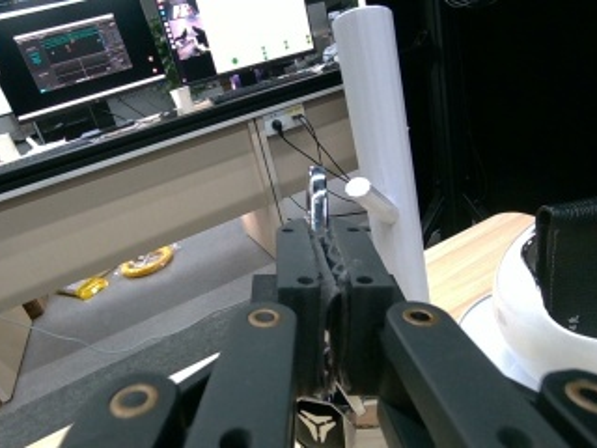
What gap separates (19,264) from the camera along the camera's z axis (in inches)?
55.25

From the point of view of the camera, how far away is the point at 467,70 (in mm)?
1283

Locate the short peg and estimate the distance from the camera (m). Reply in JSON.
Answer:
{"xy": [372, 198], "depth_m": 0.101}

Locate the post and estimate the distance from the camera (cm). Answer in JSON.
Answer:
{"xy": [383, 140], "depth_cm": 15.1}

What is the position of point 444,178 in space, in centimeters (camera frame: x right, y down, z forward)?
(51.7, -16.2, 144.8)

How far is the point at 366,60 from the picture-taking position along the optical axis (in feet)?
0.458

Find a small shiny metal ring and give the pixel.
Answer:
(318, 198)

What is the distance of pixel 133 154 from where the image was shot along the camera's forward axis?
1.070m

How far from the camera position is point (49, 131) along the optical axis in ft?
5.992

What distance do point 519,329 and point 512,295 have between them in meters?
0.020

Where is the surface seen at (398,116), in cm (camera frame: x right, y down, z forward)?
(3.6, -3.9, 14.9)

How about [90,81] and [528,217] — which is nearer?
[528,217]

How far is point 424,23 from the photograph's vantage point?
4.141 ft

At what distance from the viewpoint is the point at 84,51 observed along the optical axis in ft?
5.506

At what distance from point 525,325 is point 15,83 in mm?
1985

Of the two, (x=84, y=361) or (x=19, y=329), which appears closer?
(x=84, y=361)

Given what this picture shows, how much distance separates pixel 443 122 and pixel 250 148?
739mm

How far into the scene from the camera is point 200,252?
7.765 feet

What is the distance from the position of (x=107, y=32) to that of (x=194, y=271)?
1204mm

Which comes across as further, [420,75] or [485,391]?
[420,75]

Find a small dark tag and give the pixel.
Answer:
[318,430]
